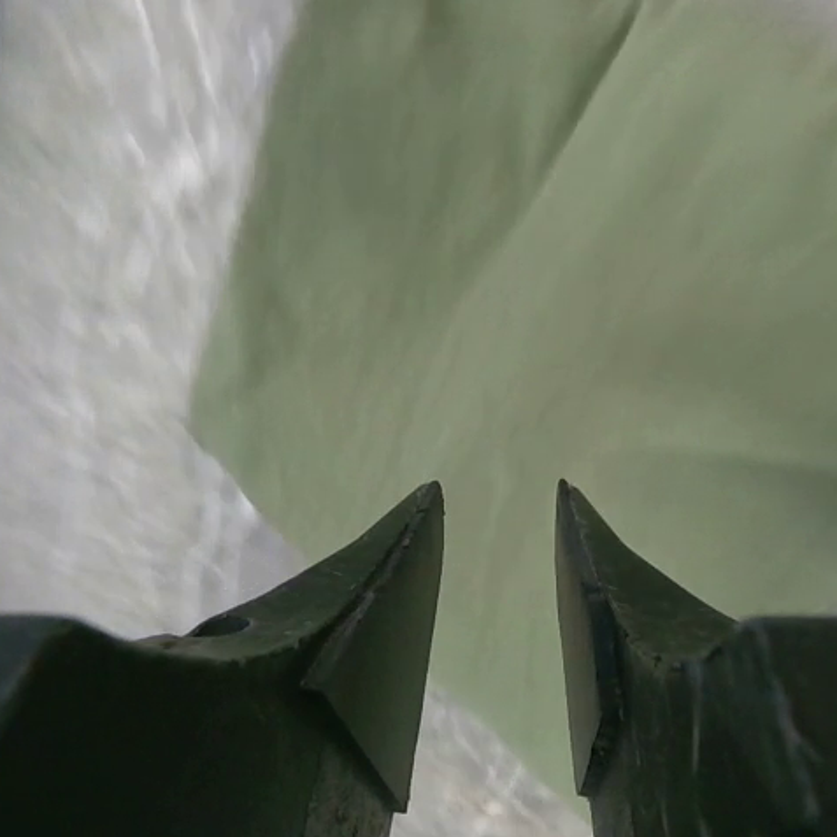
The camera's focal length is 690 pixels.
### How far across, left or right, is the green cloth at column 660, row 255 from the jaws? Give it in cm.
4.6 cm right

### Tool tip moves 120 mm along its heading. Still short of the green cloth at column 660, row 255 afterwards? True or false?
False

